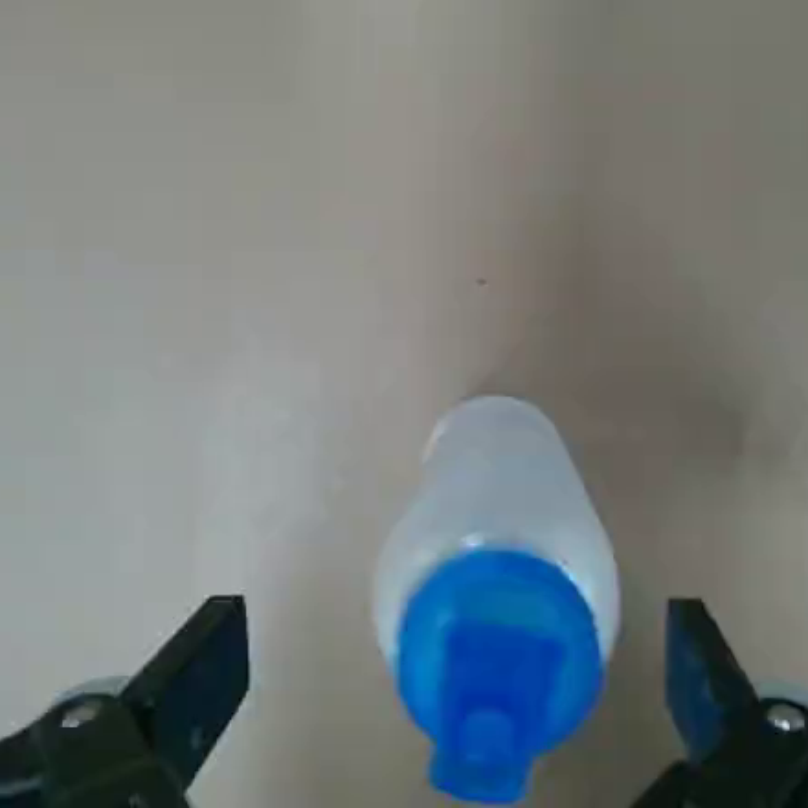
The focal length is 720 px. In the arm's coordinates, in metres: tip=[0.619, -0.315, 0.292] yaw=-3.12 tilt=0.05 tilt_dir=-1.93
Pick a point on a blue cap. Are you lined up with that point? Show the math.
Blue cap: pixel (496, 663)
Going straight down, the gripper lands at: (464, 582)
Offset right in the image ≈ 0.007 m
Offset up in the image ≈ -0.012 m
Image right, in the arm's axes = (cos(yaw), sin(yaw)) = (cos(-3.12), sin(-3.12)) = (-1.000, -0.022)
Image up, in the arm's axes = (-sin(yaw), cos(yaw)) = (0.022, -1.000)
Move = offset right * image right + offset up * image up = 0.007 * (-1.000, -0.022) + (-0.012) * (0.022, -1.000) = (-0.007, 0.012) m
Target = tip + move = (0.619, -0.315) + (-0.007, 0.012) = (0.612, -0.303) m
Distance to move = sqrt((-0.007)^2 + 0.012^2) = 0.014 m
Lined up (within 0.02 m)? 0.014 < 0.02, so yes
